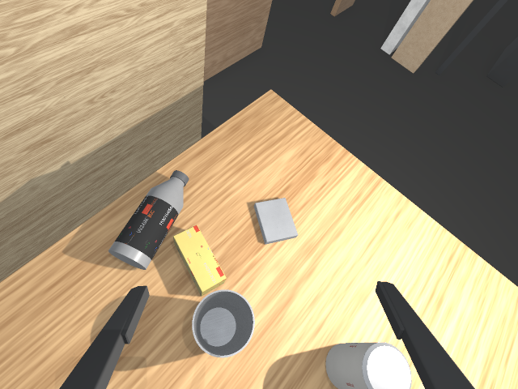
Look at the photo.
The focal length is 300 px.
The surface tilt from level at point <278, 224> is 0 degrees.
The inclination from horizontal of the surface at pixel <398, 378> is 0 degrees.
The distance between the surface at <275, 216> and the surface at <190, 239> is 16.1 centimetres.
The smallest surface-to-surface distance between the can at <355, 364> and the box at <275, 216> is 18.6 centimetres.
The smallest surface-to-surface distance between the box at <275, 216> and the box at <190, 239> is 9.7 centimetres.
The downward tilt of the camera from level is 61 degrees.
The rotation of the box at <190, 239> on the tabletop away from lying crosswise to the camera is 58 degrees.
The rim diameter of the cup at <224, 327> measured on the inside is 7.4 centimetres.
